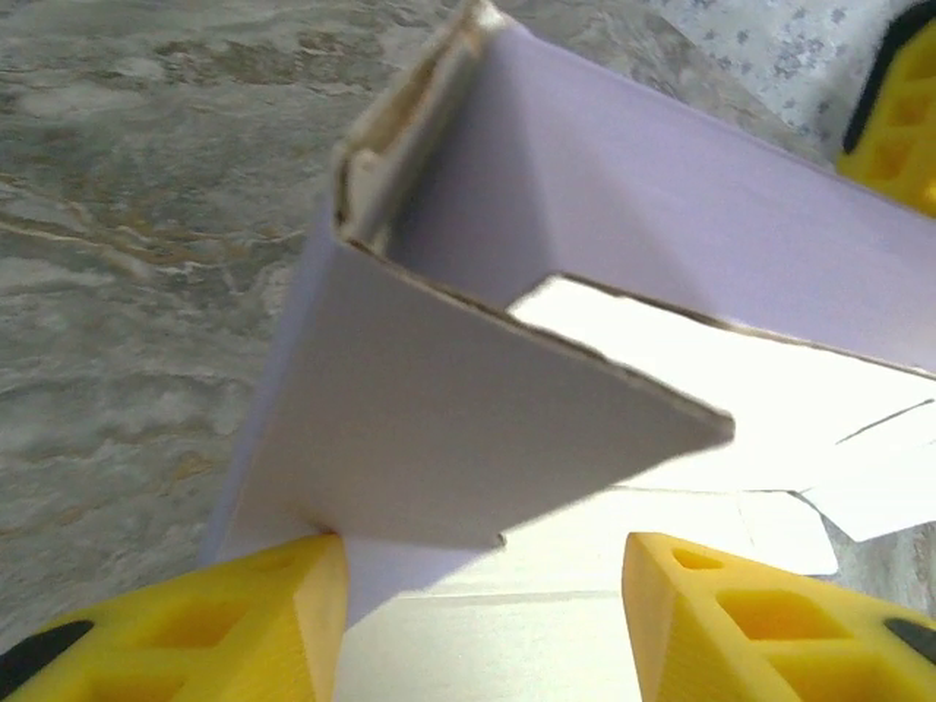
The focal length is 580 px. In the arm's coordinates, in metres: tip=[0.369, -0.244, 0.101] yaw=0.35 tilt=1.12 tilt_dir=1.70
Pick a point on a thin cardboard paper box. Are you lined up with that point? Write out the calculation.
Thin cardboard paper box: at (603, 168)
Spot straight below the gripper: (483, 567)
Error right in the image ~ -0.014 m, ignoring height (the point only appears right of the landing spot because of the viewpoint)
Error up in the image ~ 0.023 m
Image right, in the arm's axes = (cos(yaw), sin(yaw)) = (cos(0.35), sin(0.35)) = (0.939, 0.343)
Image up, in the arm's axes = (-sin(yaw), cos(yaw)) = (-0.343, 0.939)
Move = error right * image right + error up * image up = -0.014 * (0.939, 0.343) + 0.023 * (-0.343, 0.939) = (-0.021, 0.017) m
New position = tip + move = (0.369, -0.244) + (-0.021, 0.017) = (0.348, -0.227) m
Length of the move = sqrt((-0.021)**2 + 0.017**2) = 0.027 m
Lined up (within 0.02 m)? 0.027 >= 0.02, so no
